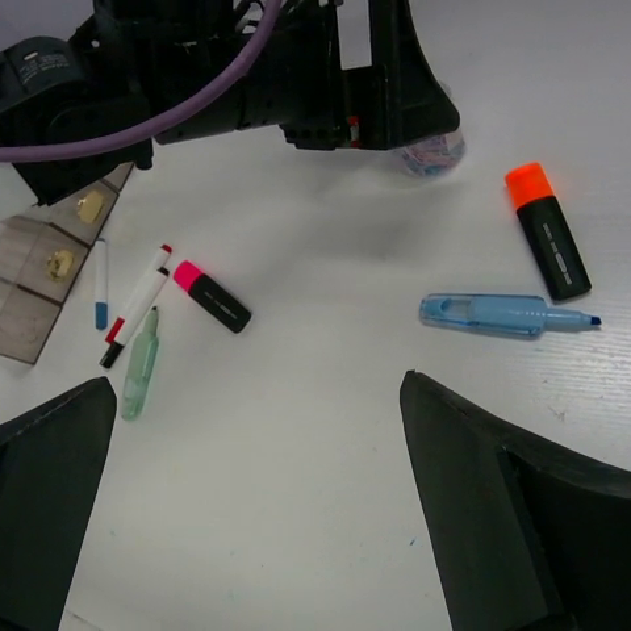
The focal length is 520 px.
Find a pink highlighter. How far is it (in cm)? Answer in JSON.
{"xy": [207, 292], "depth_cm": 49.3}
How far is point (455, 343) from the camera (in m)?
0.37
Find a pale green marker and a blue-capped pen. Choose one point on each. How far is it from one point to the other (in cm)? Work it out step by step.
Pale green marker: at (145, 347), depth ≈ 51.5 cm
Blue-capped pen: at (525, 316), depth ≈ 34.1 cm
Offset in the image plane ≈ 29.5 cm
Depth offset = 51.5 − 34.1 = 17.4 cm
Distance = √(offset in the image plane² + depth offset²) = √(29.5² + 17.4²) = 34.2 cm
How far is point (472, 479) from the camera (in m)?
0.10
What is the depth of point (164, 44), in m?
0.26
